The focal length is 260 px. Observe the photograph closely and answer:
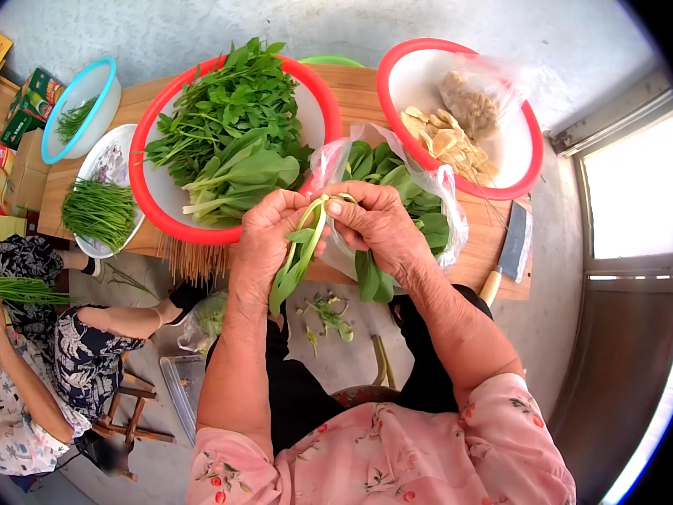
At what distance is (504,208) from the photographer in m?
0.477

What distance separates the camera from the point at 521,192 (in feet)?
1.206

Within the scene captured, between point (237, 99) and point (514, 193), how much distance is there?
0.482m

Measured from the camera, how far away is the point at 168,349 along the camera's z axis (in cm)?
72.2

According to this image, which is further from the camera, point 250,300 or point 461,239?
point 461,239

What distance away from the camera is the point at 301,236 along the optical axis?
24.8cm

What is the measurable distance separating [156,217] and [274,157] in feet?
0.675

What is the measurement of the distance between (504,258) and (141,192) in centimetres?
69.7

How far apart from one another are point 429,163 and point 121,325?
62.2 centimetres

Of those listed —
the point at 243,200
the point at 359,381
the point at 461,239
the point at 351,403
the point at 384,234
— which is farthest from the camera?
the point at 359,381

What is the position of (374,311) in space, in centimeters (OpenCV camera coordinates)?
(11.3, 17.4, 74.7)

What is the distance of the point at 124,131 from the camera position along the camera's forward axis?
1.523ft

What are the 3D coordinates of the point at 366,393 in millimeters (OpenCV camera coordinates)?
(66, 284, 467)

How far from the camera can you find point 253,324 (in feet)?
0.832

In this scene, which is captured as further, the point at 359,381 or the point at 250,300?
the point at 359,381

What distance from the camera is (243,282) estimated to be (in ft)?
0.776

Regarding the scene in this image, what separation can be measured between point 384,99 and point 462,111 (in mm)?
217

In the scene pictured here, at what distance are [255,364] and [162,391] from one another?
2.689 feet

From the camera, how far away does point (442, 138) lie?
15.91 inches

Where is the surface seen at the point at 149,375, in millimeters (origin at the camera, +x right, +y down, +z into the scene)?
(-686, 469, 700)

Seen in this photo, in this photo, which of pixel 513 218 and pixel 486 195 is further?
pixel 513 218

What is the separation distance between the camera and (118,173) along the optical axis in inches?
18.05

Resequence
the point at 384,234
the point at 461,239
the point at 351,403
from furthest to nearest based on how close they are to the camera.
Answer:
the point at 351,403 → the point at 461,239 → the point at 384,234
